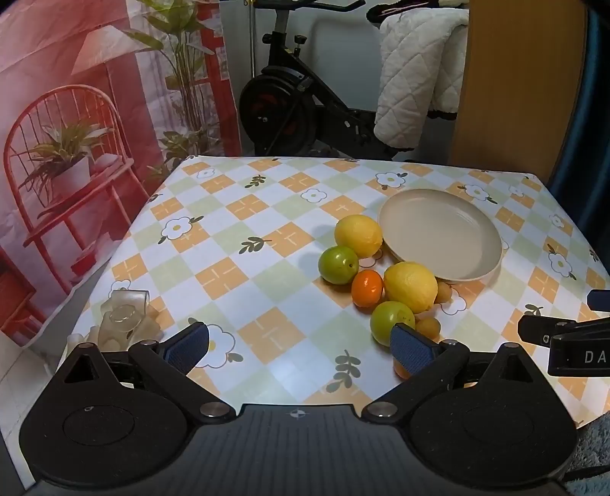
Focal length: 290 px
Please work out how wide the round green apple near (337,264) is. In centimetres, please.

4.7

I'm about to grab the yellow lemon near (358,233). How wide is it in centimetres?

6.1

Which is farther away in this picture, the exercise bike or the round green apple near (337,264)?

exercise bike

